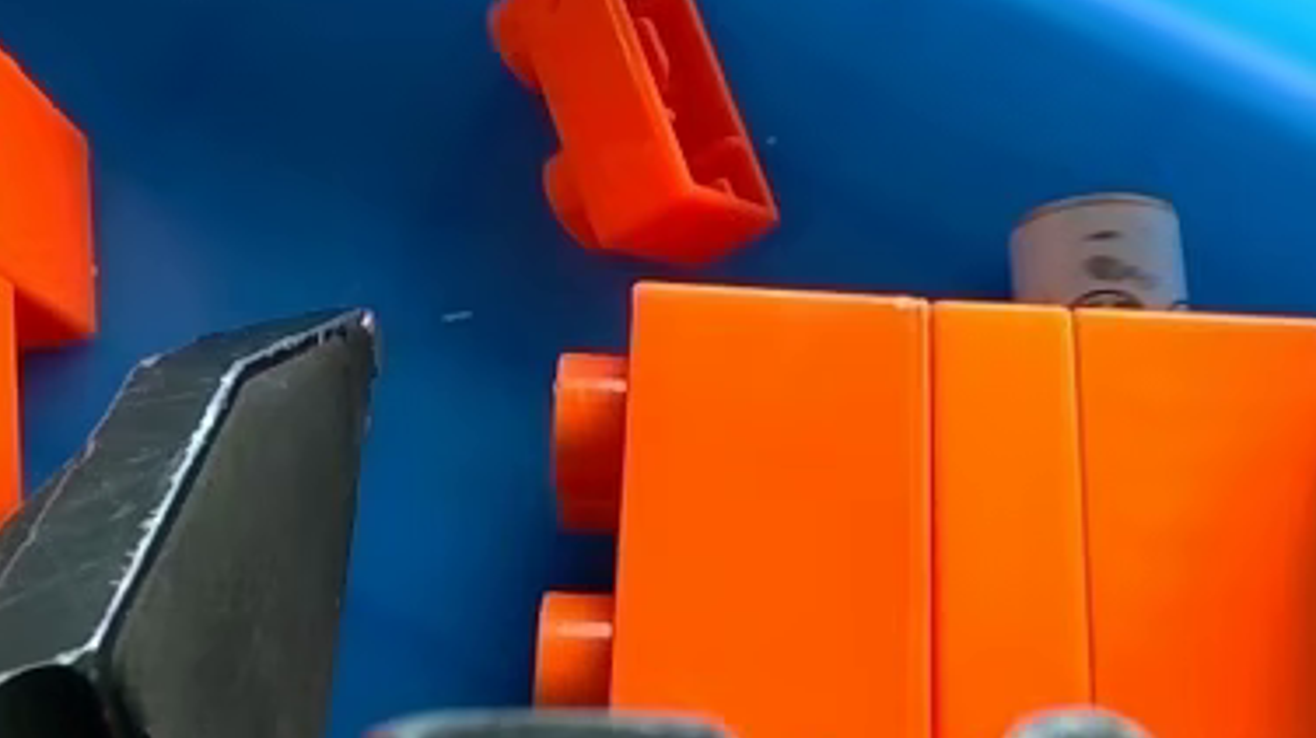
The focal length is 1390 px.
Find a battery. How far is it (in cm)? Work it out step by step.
Location: (1100, 250)
Opposite edges: (1009, 251), (1181, 251)
Size in the image = 1181 − 1009 = 172 px
Physical size ≈ 1.3 cm
Depth = focal length × physical size / size in the image = 1390 × 1.3 / 172 = 10.5 cm
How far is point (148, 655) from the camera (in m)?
0.062
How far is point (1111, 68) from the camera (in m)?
0.118
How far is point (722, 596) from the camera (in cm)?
8.3
